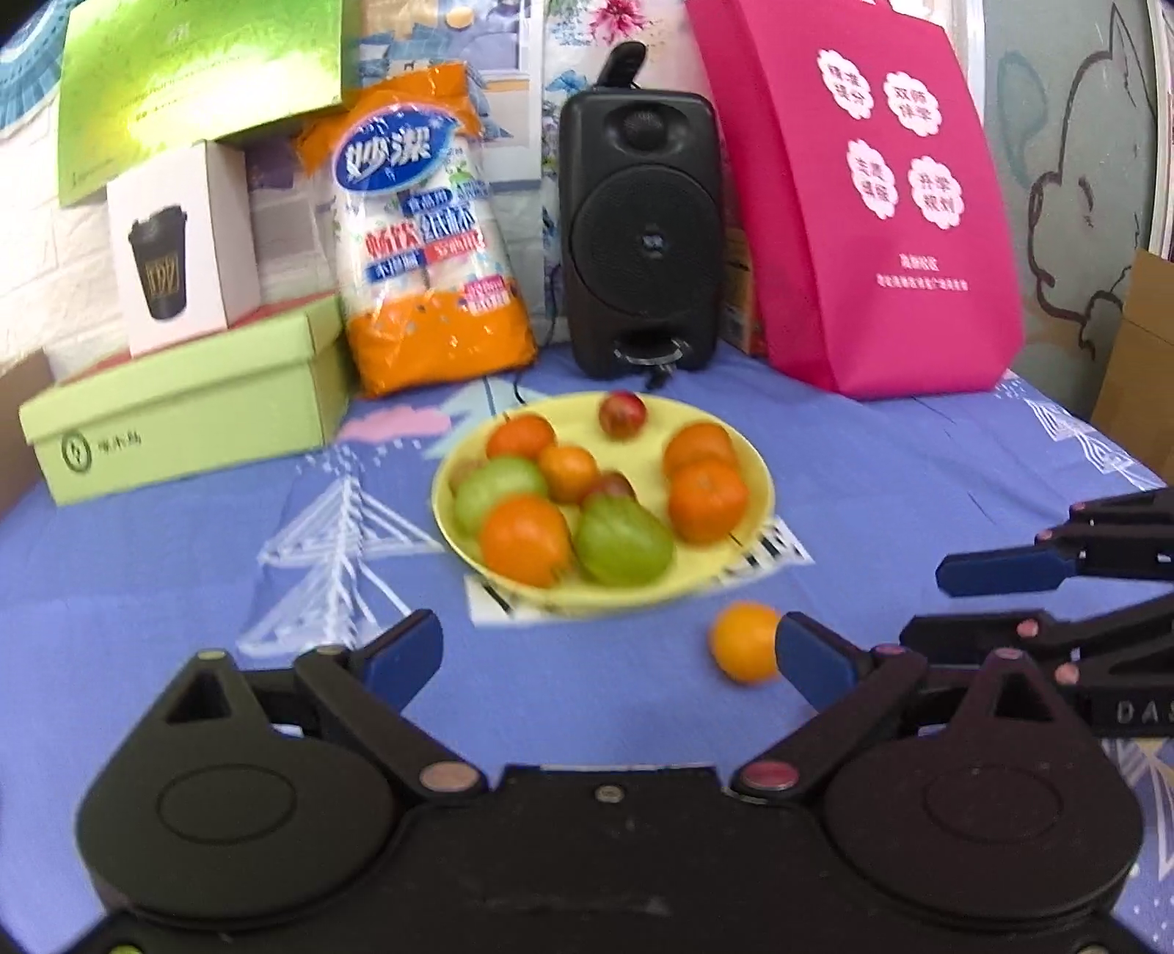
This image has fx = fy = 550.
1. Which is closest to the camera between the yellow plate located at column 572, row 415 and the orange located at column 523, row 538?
The orange
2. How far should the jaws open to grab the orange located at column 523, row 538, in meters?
0.04 m
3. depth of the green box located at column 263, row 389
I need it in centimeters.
31 cm
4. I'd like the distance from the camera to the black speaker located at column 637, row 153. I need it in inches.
14 in
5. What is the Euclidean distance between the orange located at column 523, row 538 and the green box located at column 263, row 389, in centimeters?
22 cm
